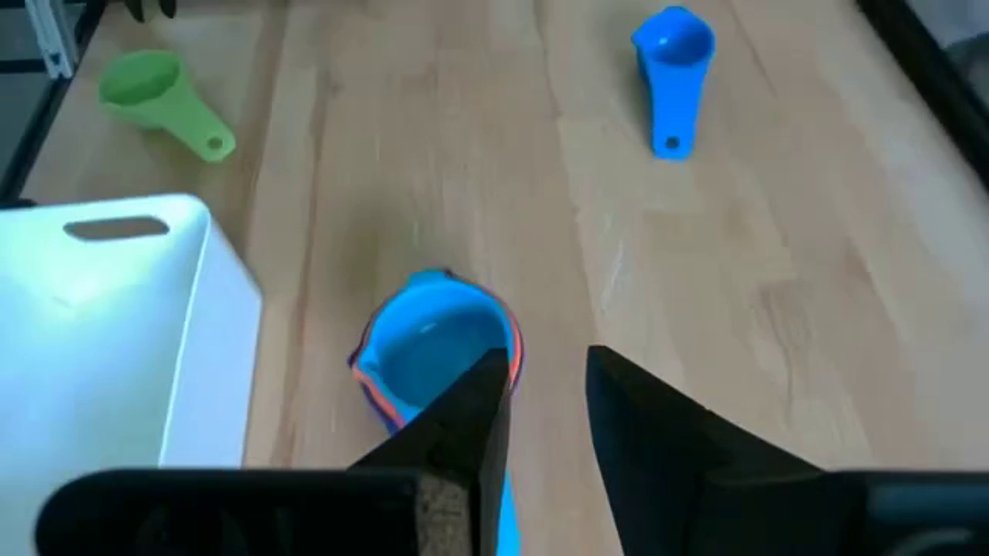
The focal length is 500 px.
Query: Relative to the green cup at pixel (149, 94), does the gripper go away from or toward it when sliding slightly left in the camera's view?
Result: Toward.
Query: Told to pick the object farther left in the photo, which should the robot choose: the blue cup at pixel (444, 322) or the green cup at pixel (149, 94)?
Result: The green cup.
